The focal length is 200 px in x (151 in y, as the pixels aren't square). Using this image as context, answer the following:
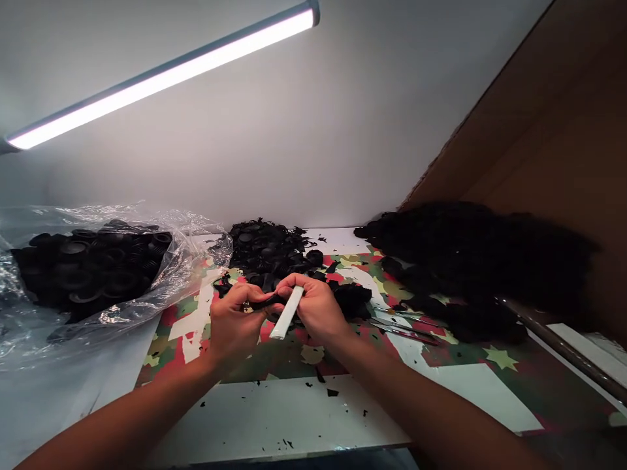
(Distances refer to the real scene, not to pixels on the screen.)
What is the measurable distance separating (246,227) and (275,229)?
0.255ft

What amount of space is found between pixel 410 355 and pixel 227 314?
0.300 metres

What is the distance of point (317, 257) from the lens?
475 mm

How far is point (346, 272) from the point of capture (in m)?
0.485

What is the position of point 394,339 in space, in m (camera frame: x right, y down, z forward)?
(0.125, 0.225, 0.376)

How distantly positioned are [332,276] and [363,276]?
67mm

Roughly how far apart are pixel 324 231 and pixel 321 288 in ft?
1.127

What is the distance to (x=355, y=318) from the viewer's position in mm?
379

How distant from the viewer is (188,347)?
292 millimetres

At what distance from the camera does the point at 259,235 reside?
487mm

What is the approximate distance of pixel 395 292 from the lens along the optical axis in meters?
0.459

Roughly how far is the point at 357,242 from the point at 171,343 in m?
0.493

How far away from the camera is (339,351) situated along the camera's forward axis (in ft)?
0.837

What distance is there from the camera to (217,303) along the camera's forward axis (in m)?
0.237

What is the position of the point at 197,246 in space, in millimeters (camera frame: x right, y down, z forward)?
(-252, 33, 401)

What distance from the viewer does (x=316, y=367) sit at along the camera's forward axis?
1.026ft

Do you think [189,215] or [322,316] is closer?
[322,316]

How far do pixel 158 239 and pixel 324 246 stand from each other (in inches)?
15.25

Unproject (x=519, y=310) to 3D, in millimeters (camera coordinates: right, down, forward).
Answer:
(357, 179, 467)
